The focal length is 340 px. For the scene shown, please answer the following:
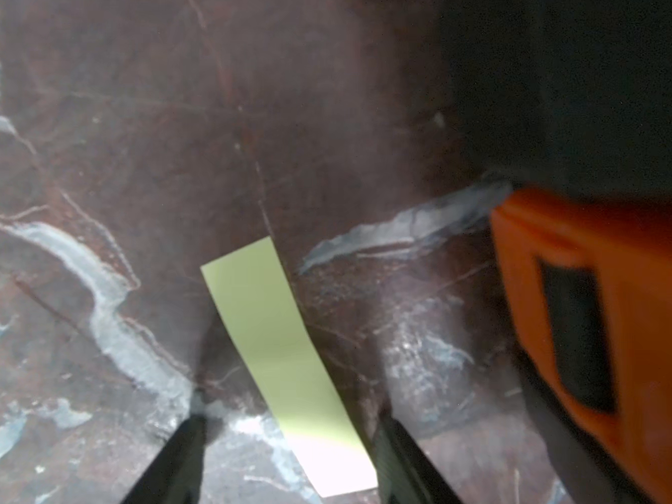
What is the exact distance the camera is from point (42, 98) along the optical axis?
0.217 ft

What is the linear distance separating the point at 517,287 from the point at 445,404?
0.045 metres

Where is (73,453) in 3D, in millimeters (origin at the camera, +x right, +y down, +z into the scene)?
(-77, 55, 90)

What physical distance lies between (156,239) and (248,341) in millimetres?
34

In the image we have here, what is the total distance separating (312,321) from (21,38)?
0.089m

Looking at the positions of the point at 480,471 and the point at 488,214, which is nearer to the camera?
the point at 488,214

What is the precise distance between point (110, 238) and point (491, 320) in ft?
0.324

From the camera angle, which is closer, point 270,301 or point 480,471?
point 270,301

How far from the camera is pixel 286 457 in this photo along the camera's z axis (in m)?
0.099

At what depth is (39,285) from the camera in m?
0.077

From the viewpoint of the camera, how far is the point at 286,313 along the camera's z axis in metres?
0.088

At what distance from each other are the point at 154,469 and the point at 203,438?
2.3cm

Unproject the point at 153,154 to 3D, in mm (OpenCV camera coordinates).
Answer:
(-43, -21, 73)

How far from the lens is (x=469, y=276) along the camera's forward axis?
91 mm

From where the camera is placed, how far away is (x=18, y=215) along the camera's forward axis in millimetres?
72

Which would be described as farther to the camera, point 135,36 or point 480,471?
point 480,471

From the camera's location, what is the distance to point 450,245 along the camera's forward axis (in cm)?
8.8

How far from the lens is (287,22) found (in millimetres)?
70

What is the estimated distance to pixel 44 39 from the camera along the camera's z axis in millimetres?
63

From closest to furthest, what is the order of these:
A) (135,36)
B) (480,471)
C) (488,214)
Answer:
(135,36), (488,214), (480,471)

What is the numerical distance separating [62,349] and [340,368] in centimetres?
7.5

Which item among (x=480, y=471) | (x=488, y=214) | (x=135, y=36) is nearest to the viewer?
(x=135, y=36)

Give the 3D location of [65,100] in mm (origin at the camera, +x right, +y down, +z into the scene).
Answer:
(-61, -32, 67)
